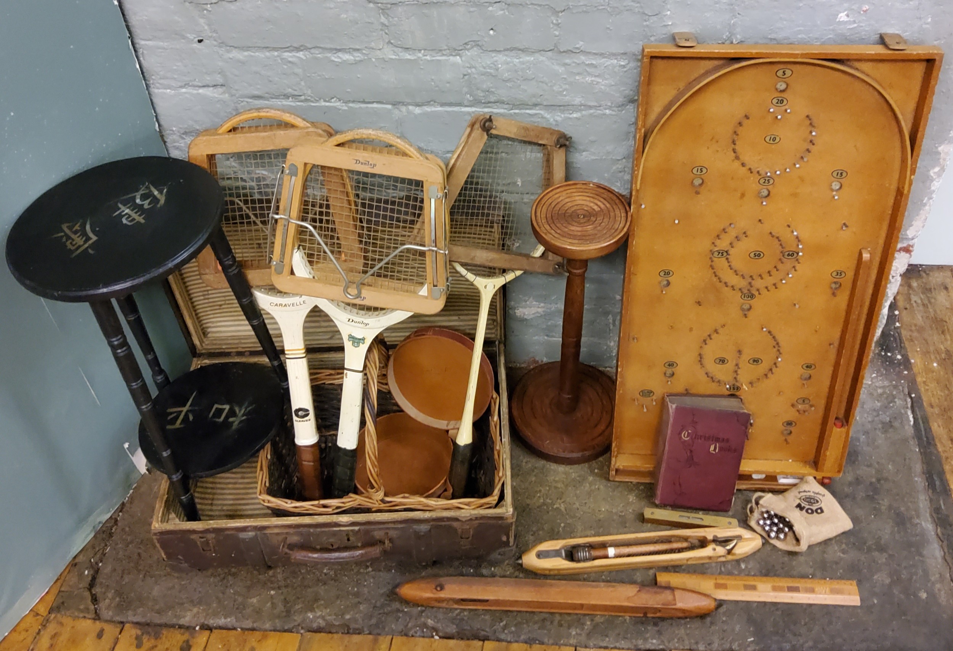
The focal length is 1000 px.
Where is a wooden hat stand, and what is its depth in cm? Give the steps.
Location: (567, 383)
Endpoints: (561, 461), (584, 181)
Size in the image = sqrt((584 - 561)^2 + (461 - 181)^2) = 281 px
Physical size: about 43.2 cm
Distance = focal length * physical size / size in the image = 1000 * 43.2 / 281 = 153.7 cm
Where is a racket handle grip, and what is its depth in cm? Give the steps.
Location: (459, 468)
Endpoints: (454, 499), (464, 443)
Size in the image = sqrt((464 - 454)^2 + (499 - 443)^2) = 57 px
Physical size: about 8.1 cm
Distance = focal length * physical size / size in the image = 1000 * 8.1 / 57 = 142.1 cm
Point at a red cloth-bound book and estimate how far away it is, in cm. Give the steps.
Location: (700, 451)
Endpoints: (688, 507), (711, 396)
Size in the image = sqrt((711 - 688)^2 + (507 - 396)^2) = 113 px
Physical size: about 16.3 cm
Distance = focal length * physical size / size in the image = 1000 * 16.3 / 113 = 144.2 cm
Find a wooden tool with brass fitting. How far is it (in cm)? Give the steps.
Location: (555, 597)
Endpoints: (397, 588), (715, 602)
Size in the image = sqrt((715 - 397)^2 + (602 - 588)^2) = 318 px
Physical size: about 43.2 cm
Distance = focal length * physical size / size in the image = 1000 * 43.2 / 318 = 135.8 cm
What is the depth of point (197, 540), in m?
1.35
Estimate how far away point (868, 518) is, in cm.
146.4
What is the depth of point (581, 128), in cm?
137.9
